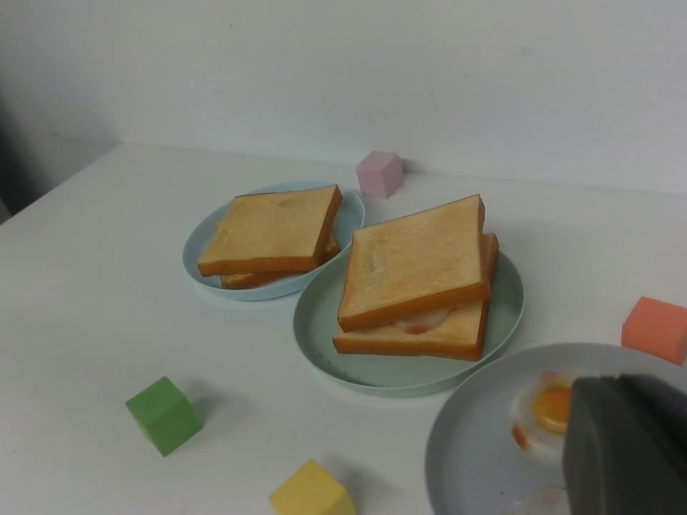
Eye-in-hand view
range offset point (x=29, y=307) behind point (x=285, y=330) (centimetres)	12.7
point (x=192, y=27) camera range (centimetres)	74.7
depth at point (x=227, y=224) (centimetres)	64.7
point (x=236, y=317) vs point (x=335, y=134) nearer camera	point (x=236, y=317)
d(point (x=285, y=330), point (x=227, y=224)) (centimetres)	14.9
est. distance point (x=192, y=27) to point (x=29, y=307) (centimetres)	35.4
